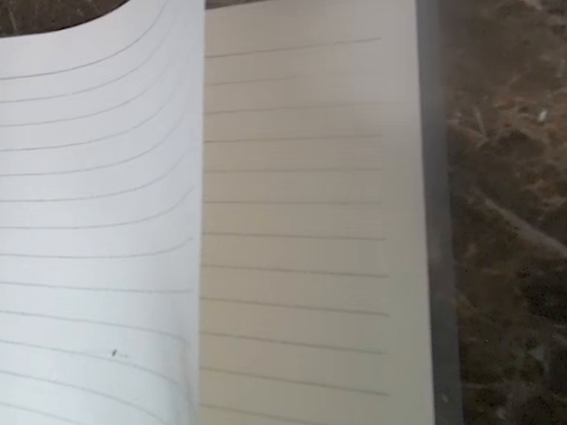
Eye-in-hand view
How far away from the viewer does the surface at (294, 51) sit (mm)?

191 millimeters from the camera.

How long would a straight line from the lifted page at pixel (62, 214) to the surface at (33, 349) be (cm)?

Looks like 4.4 centimeters.

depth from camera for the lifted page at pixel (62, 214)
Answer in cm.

The depth is 19.9 centimeters.

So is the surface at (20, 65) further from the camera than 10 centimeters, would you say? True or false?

True.

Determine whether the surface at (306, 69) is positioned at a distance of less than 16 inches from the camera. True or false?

True.

